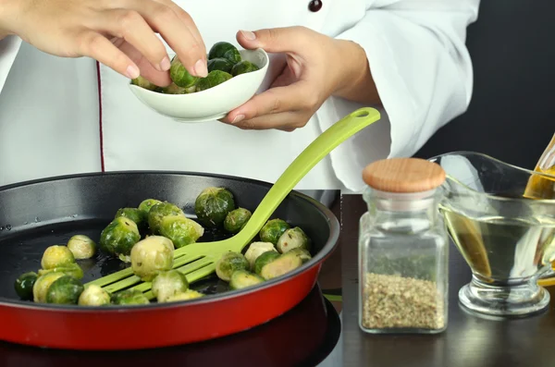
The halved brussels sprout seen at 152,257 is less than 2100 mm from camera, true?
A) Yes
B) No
A
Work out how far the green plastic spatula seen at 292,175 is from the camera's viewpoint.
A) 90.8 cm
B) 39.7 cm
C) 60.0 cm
A
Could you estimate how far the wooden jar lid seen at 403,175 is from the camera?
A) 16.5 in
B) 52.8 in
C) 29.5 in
C
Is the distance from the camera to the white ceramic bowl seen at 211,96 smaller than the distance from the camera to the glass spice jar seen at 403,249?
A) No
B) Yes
A
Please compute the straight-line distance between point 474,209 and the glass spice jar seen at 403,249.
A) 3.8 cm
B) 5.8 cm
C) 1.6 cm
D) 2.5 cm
B
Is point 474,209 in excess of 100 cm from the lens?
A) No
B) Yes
A
